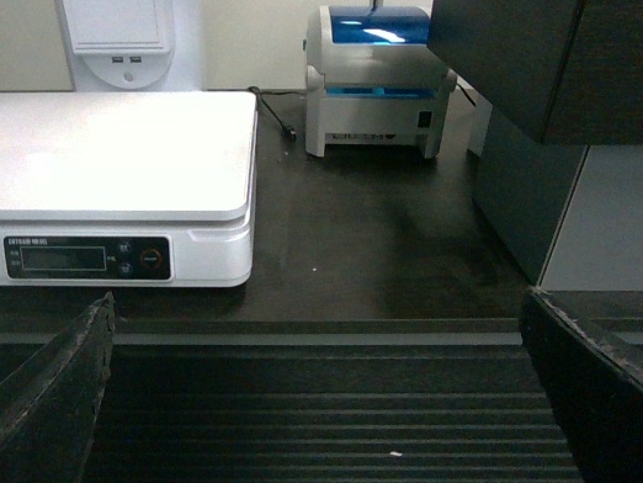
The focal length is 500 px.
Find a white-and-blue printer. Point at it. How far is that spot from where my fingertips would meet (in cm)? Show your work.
Where the fingertips would meet: at (309, 311), depth: about 10.1 cm
White-and-blue printer: at (377, 79), depth: about 60.5 cm
Ahead = object depth - fingertip depth = 60.5 - 10.1 = 50.4 cm
Right of the fingertips: about 12.8 cm
Down from the fingertips: about -16.9 cm
Total distance = sqrt(ahead^2 + right^2 + down^2) = sqrt(50.4^2 + 12.8^2 + (-16.9)^2) = 54.7 cm
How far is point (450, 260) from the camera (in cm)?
46.9
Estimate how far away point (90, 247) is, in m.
0.383
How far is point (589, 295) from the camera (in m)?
0.419
